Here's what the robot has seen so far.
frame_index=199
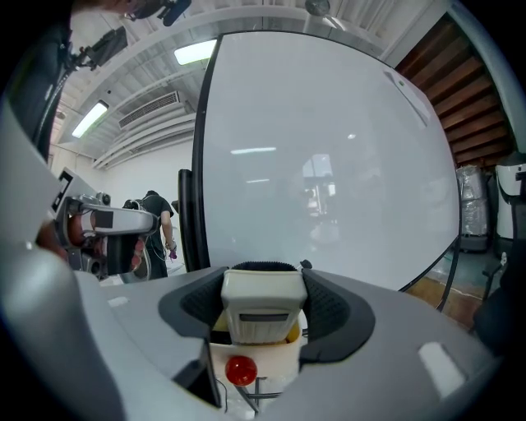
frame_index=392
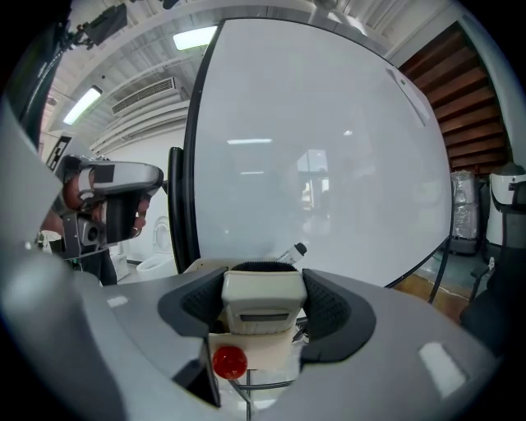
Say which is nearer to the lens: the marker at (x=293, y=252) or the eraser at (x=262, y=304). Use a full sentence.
Comparing how far the marker at (x=293, y=252) and the eraser at (x=262, y=304) are from the camera, the nearer is the eraser.
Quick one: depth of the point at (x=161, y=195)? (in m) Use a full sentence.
The point at (x=161, y=195) has a depth from the camera of 1.649 meters.
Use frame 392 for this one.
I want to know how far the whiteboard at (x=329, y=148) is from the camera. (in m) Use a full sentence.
The camera is separated from the whiteboard at (x=329, y=148) by 0.184 meters.
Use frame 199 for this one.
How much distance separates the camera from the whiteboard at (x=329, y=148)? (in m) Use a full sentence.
The camera's distance to the whiteboard at (x=329, y=148) comes out to 0.193 meters.
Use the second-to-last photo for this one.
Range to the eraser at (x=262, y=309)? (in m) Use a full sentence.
The eraser at (x=262, y=309) has a depth from the camera of 0.065 meters.
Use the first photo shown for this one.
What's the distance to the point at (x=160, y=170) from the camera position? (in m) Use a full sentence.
The distance between the lens and the point at (x=160, y=170) is 1.881 meters.
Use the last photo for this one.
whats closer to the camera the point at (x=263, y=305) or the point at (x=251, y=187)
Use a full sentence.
The nearer to the camera, of the point at (x=263, y=305) and the point at (x=251, y=187), is the point at (x=263, y=305).
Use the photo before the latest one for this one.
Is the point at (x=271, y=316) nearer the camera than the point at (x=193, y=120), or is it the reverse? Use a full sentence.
Depth-wise, of the point at (x=271, y=316) and the point at (x=193, y=120), the nearer is the point at (x=271, y=316).
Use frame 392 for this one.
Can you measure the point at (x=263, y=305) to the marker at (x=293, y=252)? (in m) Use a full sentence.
The point at (x=263, y=305) and the marker at (x=293, y=252) sit about 0.069 meters from each other.
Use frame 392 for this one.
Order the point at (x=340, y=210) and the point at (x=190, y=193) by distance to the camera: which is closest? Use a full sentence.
Of the point at (x=190, y=193) and the point at (x=340, y=210), the one nearer the lens is the point at (x=190, y=193).
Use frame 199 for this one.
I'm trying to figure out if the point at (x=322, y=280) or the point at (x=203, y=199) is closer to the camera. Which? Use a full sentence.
In the depth comparison of the point at (x=322, y=280) and the point at (x=203, y=199), the closer one is the point at (x=322, y=280).
